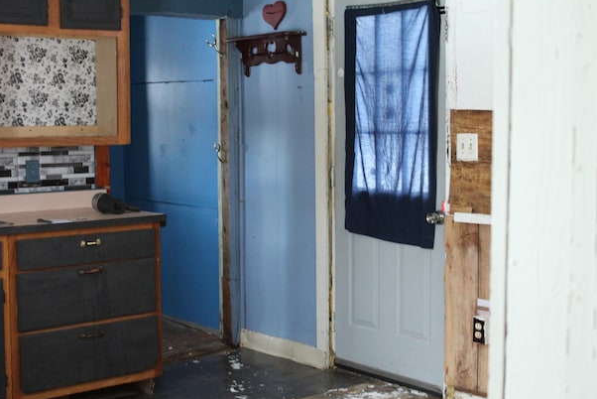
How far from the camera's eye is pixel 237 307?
17.4 feet

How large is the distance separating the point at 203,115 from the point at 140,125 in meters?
0.82

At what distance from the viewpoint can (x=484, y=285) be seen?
3.91 meters

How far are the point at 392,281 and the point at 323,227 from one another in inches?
20.5

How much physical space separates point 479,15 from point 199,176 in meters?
2.40

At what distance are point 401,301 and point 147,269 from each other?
125cm

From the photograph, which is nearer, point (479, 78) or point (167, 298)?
point (479, 78)

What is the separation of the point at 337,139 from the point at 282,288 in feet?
3.15

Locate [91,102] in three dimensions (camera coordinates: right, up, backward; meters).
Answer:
(-1.07, 0.50, -4.59)

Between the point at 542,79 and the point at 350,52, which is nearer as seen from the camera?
the point at 542,79

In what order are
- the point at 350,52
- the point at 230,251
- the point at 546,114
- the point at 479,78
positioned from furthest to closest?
the point at 230,251
the point at 350,52
the point at 479,78
the point at 546,114

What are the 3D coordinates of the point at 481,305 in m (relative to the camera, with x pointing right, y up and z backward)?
(0.82, -0.47, -3.95)

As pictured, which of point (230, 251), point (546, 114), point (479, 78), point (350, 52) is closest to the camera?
point (546, 114)

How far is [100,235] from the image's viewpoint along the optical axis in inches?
159

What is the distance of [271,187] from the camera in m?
5.06

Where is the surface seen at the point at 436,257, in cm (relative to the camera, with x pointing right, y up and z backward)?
(65, -27, -416)

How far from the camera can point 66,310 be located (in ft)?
13.0

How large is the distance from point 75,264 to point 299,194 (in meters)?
1.40

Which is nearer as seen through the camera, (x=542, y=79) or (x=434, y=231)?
(x=542, y=79)

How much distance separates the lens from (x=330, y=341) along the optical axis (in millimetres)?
4781

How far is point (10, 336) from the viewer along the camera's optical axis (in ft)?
12.6

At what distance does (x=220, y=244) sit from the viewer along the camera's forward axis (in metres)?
5.39

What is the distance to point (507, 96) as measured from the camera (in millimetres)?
788
